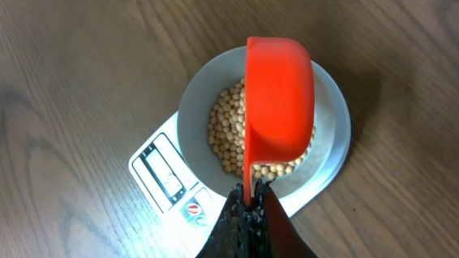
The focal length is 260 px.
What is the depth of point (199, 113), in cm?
23.0
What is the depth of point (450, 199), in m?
0.230
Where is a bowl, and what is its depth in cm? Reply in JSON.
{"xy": [222, 72], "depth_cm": 22.4}
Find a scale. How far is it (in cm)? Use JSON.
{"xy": [186, 203], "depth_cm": 26.4}
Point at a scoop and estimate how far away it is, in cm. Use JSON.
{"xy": [280, 92], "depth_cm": 10.6}
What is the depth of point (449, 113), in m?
0.241
